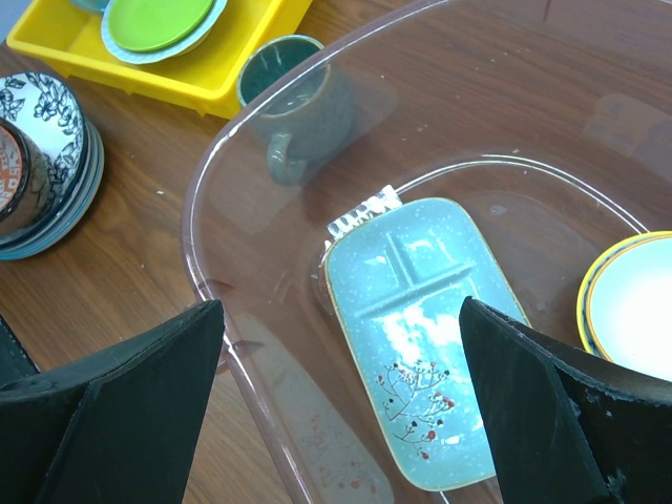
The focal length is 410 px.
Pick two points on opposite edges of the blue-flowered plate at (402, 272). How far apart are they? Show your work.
Physical size ≈ 22.2 cm
Edges: (389, 211), (493, 475)
Apparent size = √((493 − 389)² + (475 − 211)²) = 284 px
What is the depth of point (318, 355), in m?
0.370
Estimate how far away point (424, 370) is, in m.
0.334
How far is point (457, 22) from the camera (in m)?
0.270
